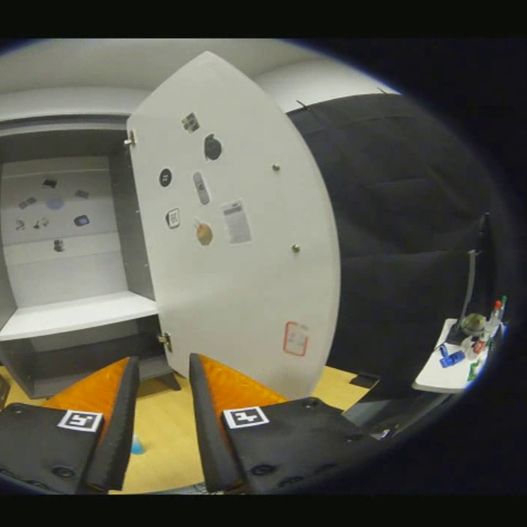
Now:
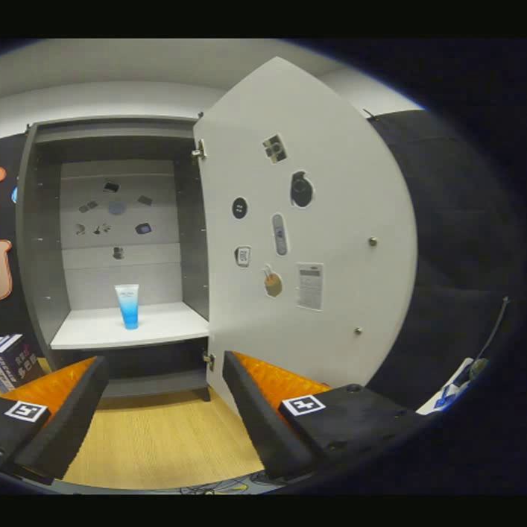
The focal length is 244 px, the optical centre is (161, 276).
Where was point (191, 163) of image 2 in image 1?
[124, 154]
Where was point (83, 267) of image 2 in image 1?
[25, 262]
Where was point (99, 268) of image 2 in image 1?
[41, 262]
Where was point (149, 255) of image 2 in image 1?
[89, 246]
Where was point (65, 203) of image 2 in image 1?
[6, 200]
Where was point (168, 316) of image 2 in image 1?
[114, 302]
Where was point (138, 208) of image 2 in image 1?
[75, 201]
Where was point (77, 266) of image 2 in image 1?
[19, 262]
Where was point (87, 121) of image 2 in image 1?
[29, 117]
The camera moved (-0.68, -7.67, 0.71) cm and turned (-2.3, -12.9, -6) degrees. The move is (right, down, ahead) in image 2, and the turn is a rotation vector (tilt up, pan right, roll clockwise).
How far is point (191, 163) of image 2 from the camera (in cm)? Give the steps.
Same point in image 1: (124, 154)
Lens distortion: too large to triangulate
Depth ≈ 58.1 cm
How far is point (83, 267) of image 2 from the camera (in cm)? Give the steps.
Same point in image 1: (25, 262)
Lens distortion: too large to triangulate
Depth ≈ 71.4 cm
